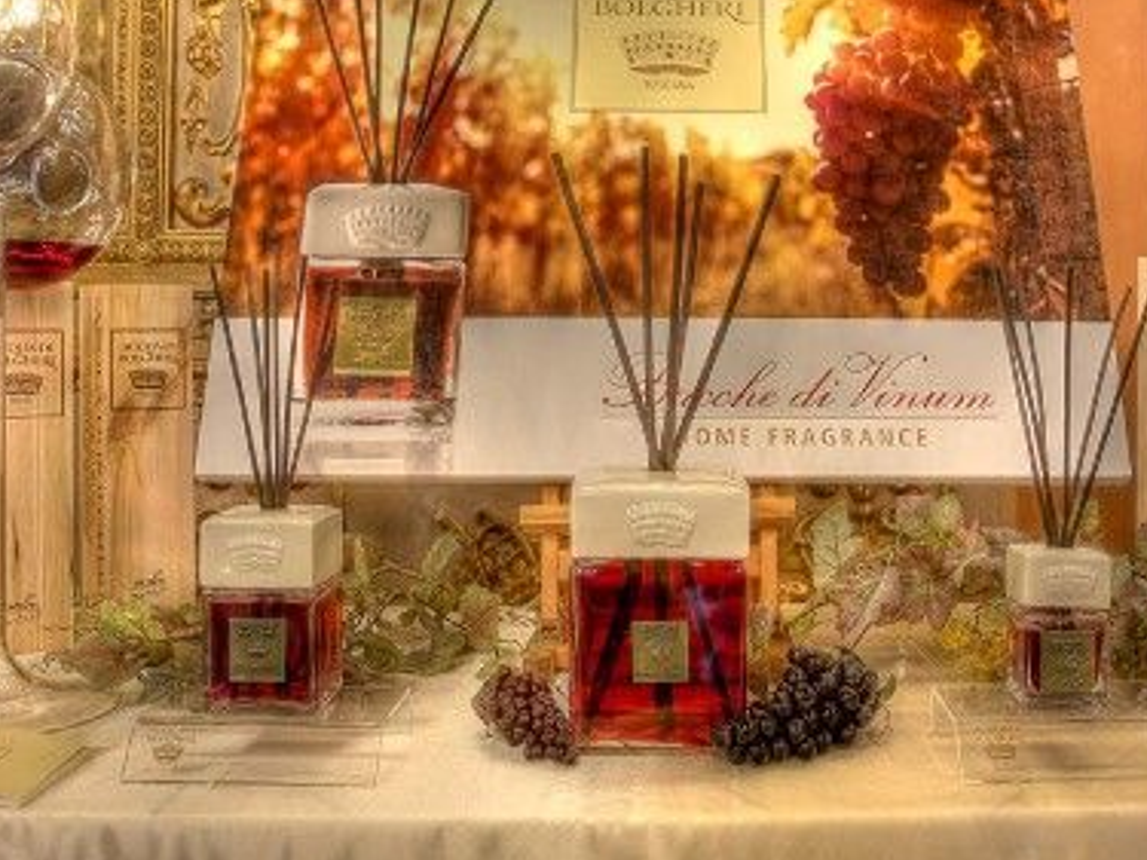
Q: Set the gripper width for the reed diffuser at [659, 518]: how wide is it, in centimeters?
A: 11.8 cm.
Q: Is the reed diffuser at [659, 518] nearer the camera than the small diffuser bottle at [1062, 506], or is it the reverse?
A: The reed diffuser.
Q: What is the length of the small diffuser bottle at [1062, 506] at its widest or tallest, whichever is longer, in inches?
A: 12.6 in.
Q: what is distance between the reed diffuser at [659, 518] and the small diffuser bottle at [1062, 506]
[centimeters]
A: 36.7 cm.
